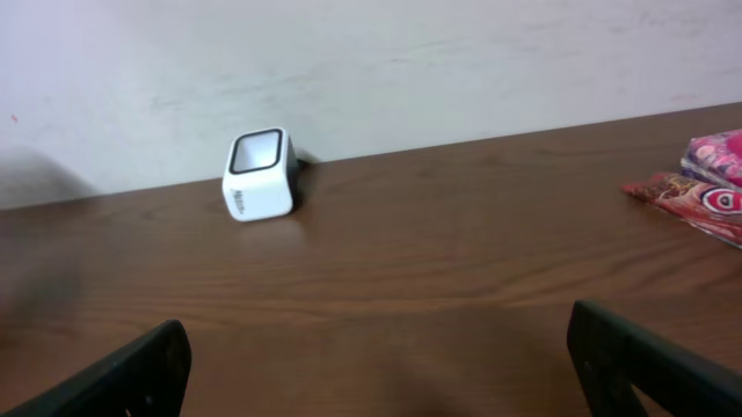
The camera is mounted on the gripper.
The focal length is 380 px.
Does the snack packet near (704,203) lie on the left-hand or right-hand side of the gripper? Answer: Right, judging by the image.
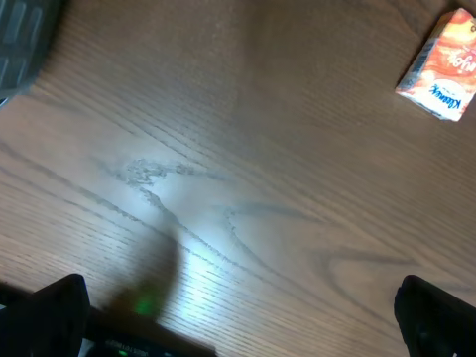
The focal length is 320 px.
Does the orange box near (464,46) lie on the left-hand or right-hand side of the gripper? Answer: Right, judging by the image.
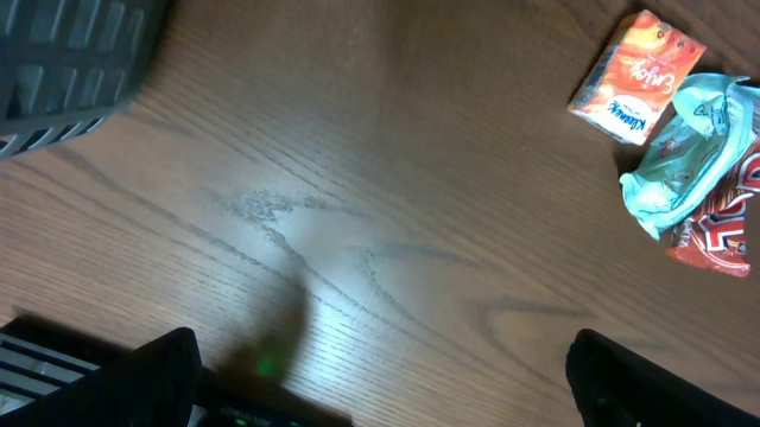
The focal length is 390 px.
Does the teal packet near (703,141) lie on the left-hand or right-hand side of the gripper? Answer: Right, judging by the image.
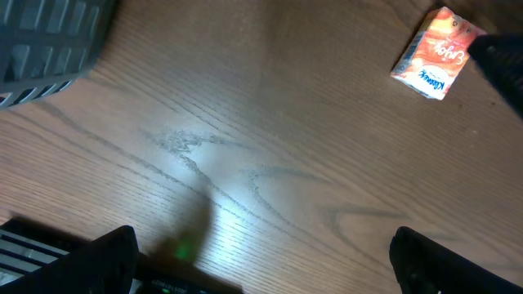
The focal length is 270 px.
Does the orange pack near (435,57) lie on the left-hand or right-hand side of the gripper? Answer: Right, judging by the image.
